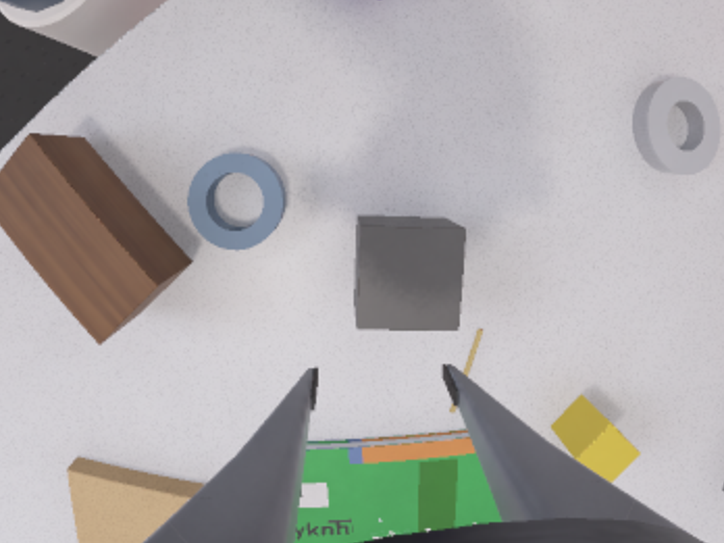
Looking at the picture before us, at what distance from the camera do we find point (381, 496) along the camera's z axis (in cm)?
32.4

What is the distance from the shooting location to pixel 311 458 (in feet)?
1.04

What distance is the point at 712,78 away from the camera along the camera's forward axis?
28.8cm

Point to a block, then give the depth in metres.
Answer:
(408, 273), 0.252 metres

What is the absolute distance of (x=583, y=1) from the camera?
0.28 meters

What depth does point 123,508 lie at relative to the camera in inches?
12.26

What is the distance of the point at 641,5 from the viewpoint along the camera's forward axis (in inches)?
10.89

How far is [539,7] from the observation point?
27.6cm

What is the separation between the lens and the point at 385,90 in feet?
0.93

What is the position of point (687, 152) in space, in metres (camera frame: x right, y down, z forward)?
(0.206, -0.070, 0.279)

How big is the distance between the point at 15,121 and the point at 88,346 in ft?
2.53

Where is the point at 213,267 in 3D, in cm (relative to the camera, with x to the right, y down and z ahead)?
(-8.8, -0.2, 30.0)
